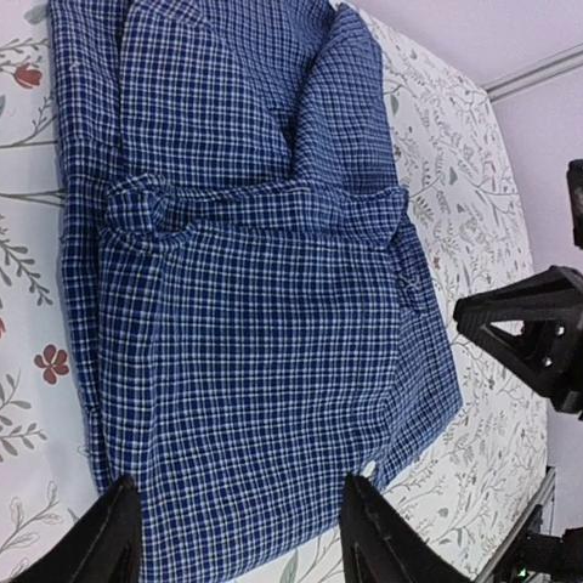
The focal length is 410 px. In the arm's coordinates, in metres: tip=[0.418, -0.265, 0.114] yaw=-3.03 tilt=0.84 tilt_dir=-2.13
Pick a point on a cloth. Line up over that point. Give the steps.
Cloth: at (261, 346)
Going straight down, the gripper lands at: (134, 442)
Offset right in the picture ≈ 0.066 m
Offset up in the picture ≈ 0.041 m
Picture right, in the arm's axes = (cos(yaw), sin(yaw)) = (cos(-3.03), sin(-3.03)) = (-0.994, -0.111)
Picture up, in the arm's axes = (-sin(yaw), cos(yaw)) = (0.111, -0.994)
Move = offset right * picture right + offset up * picture up = 0.066 * (-0.994, -0.111) + 0.041 * (0.111, -0.994) = (-0.061, -0.048) m
Goal = tip + move = (0.418, -0.265) + (-0.061, -0.048) = (0.357, -0.313) m
Length of the move = sqrt((-0.061)^2 + (-0.048)^2) = 0.078 m
Already lined up (within 0.02 m)? 0.078 >= 0.02, so no
